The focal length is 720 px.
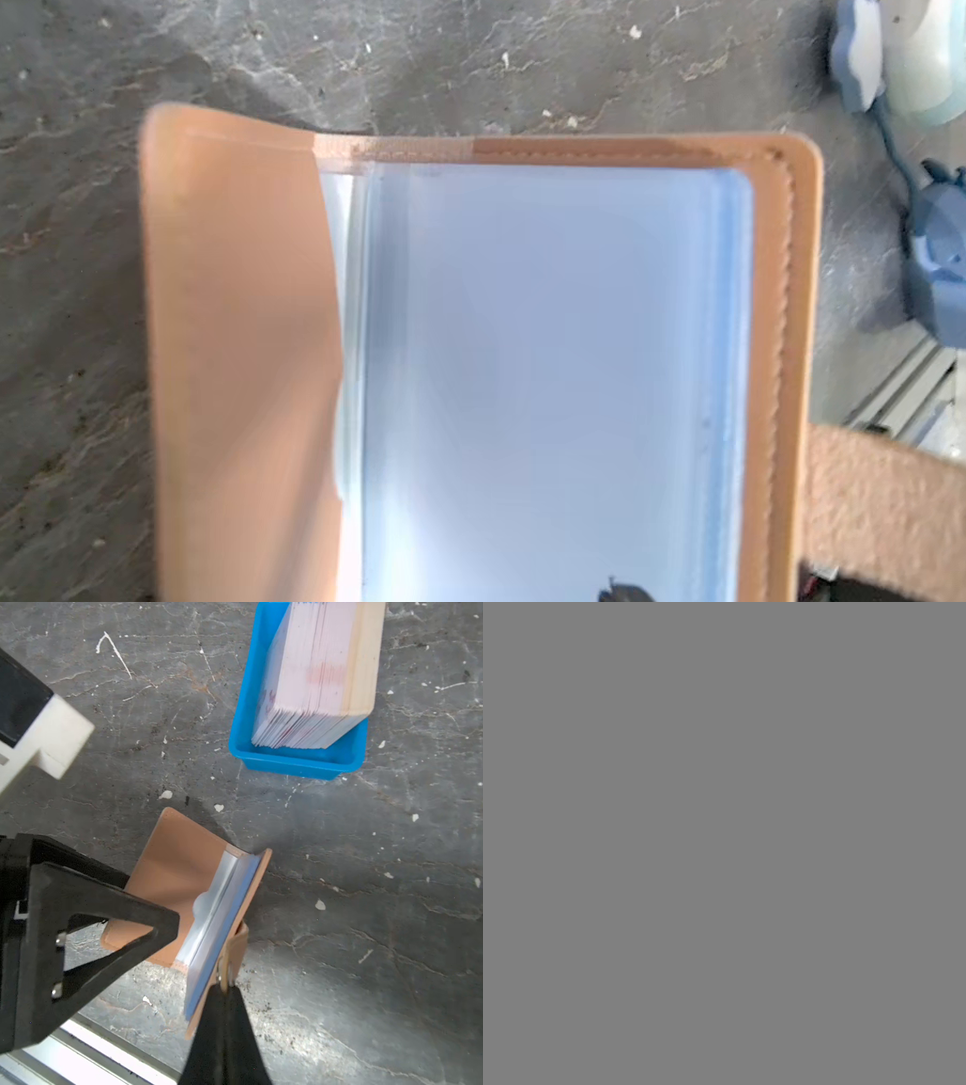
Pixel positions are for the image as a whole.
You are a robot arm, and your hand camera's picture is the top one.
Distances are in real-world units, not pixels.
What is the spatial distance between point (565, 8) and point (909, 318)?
0.40m

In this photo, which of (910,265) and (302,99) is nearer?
(302,99)

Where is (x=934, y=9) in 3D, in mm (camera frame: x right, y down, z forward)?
(203, -126, 349)

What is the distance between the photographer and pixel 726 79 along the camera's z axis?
0.26 meters

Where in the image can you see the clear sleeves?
(543,385)

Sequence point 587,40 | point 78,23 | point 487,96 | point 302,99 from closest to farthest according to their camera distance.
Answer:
point 78,23 < point 302,99 < point 487,96 < point 587,40

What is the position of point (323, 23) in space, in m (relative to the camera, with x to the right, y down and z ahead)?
(-0.030, -0.049, 0.129)

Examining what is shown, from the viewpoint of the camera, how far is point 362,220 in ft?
0.45

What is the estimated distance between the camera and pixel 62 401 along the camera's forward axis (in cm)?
10.2

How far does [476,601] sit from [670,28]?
0.559 feet

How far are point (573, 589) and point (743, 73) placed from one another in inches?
8.12

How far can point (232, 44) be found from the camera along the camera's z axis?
115mm

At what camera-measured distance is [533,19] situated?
0.18 m

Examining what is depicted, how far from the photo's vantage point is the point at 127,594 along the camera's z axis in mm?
115

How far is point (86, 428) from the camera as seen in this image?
10.6 cm

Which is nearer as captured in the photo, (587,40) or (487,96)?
(487,96)

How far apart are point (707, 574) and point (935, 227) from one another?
1.305 ft

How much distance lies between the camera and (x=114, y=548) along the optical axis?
112 millimetres
